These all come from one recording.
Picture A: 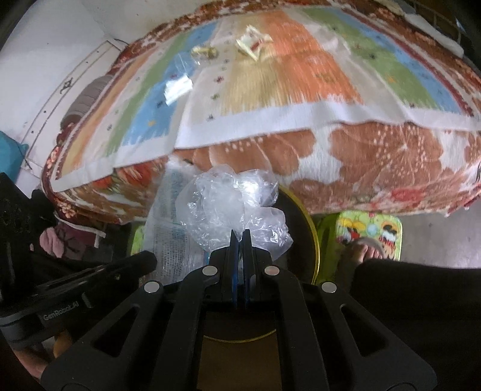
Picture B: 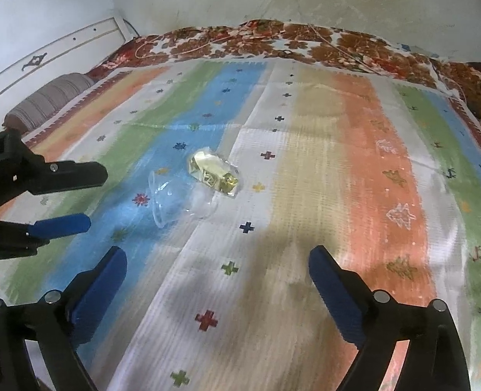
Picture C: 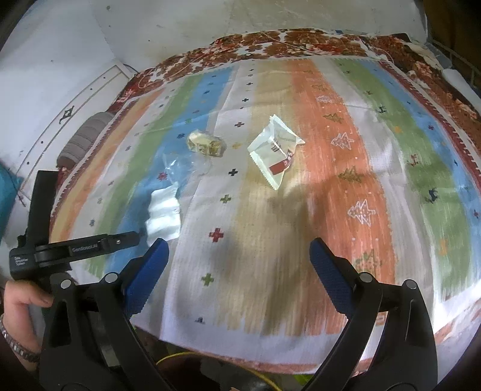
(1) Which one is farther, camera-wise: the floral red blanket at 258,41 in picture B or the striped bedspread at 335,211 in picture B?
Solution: the floral red blanket
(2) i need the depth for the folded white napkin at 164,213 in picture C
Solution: 27.1 cm
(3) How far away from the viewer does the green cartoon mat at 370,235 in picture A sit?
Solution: 39.0 cm
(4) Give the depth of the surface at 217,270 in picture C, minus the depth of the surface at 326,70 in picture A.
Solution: -4.5 cm
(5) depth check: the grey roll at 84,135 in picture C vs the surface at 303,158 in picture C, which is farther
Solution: the grey roll at 84,135 in picture C
